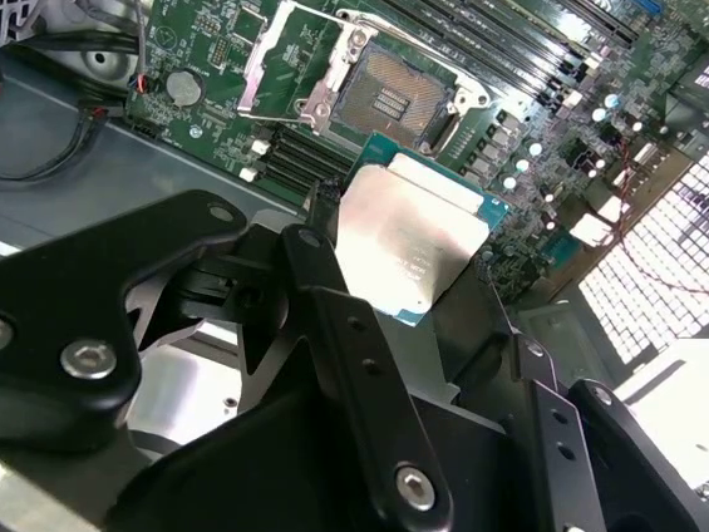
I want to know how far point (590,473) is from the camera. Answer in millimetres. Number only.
83
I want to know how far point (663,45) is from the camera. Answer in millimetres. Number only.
282
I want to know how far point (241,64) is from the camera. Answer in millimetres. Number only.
292
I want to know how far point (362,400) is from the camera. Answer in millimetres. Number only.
73
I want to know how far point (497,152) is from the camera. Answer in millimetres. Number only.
311
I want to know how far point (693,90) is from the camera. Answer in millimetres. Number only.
279
